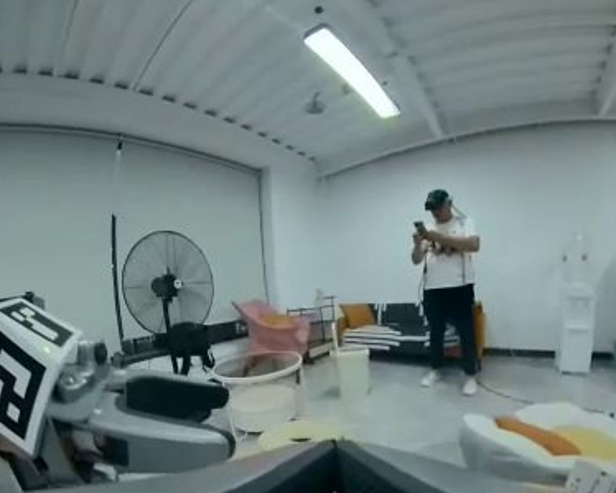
Tell me the distance between the camera and the point at (241, 192). No need to be exact.
Answer:
11 ft
How far does the camera sit from the point at (549, 315)? No need to be exact.
Answer:
6 ft
what is the distance from camera to the point at (391, 195) minus the distance to the point at (297, 338)
No need to be exact.
Answer:
3 ft
